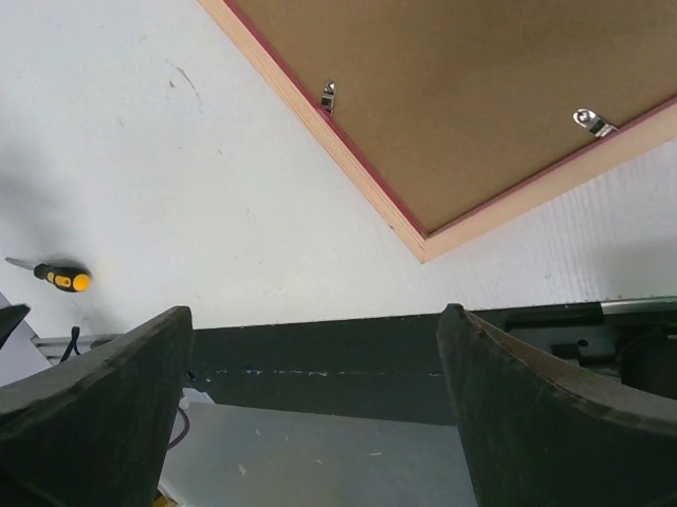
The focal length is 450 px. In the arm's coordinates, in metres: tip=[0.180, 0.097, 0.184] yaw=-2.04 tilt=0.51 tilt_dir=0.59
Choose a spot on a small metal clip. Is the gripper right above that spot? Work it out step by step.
Small metal clip: at (585, 116)
Spot straight below the gripper: (431, 131)
Offset right in the picture ≈ 0.077 m
Offset up in the picture ≈ 0.021 m
Picture right, in the arm's axes = (cos(yaw), sin(yaw)) = (cos(-2.04), sin(-2.04)) = (-0.452, -0.892)
Picture up, in the arm's axes = (-sin(yaw), cos(yaw)) = (0.892, -0.452)
Move = offset right × picture right + offset up × picture up = 0.077 × (-0.452, -0.892) + 0.021 × (0.892, -0.452) = (-0.016, -0.078) m
Target = tip + move = (0.180, 0.097) + (-0.016, -0.078) = (0.164, 0.019) m
Length of the move = √((-0.016)² + (-0.078)²) = 0.080 m
Lined up (within 0.02 m)? 0.080 ≥ 0.02, so no
